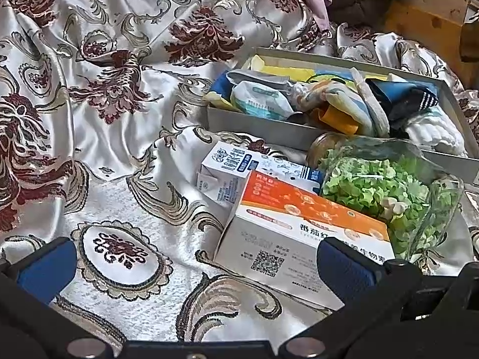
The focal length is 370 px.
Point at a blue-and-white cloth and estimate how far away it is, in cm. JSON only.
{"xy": [353, 101], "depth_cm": 36.4}
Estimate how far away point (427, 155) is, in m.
0.36
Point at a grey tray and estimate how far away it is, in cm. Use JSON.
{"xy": [298, 134], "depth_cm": 41.2}
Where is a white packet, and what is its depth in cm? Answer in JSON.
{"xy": [260, 101], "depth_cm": 43.3}
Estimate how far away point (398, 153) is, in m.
0.35
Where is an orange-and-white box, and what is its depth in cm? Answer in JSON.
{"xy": [298, 231], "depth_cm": 23.0}
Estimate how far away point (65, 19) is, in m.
0.56
